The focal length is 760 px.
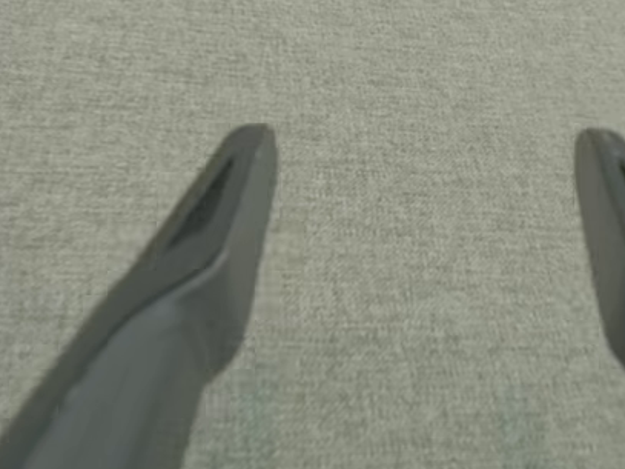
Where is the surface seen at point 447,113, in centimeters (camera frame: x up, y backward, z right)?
(3.2, -19.1, 3.5)

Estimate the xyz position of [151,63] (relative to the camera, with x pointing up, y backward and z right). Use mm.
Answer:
(43, -188, -40)

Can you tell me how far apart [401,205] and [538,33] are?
3.56 inches

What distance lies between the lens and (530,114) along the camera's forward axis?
0.642 feet

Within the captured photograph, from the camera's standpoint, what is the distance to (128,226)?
15.7 cm

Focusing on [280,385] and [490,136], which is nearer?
[280,385]

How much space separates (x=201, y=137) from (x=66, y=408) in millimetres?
110

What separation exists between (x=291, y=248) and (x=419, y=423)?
44 mm

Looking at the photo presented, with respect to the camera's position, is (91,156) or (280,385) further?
(91,156)

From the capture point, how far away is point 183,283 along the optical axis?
0.080 meters

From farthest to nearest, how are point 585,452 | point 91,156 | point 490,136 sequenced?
point 490,136 → point 91,156 → point 585,452

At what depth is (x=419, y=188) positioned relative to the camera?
0.174m

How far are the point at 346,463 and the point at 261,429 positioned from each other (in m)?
0.015

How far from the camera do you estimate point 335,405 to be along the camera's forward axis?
0.141 meters

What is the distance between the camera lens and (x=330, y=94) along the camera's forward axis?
189mm

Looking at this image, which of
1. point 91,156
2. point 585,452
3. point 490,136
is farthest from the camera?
point 490,136

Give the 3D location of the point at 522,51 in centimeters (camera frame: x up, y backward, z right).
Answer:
(5.4, -21.3, 6.3)

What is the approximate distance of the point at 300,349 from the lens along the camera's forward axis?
14.6cm

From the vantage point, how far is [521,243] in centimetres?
16.7

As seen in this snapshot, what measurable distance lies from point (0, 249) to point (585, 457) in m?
0.116

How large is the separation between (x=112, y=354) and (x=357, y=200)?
0.330ft

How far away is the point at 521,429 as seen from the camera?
0.467ft
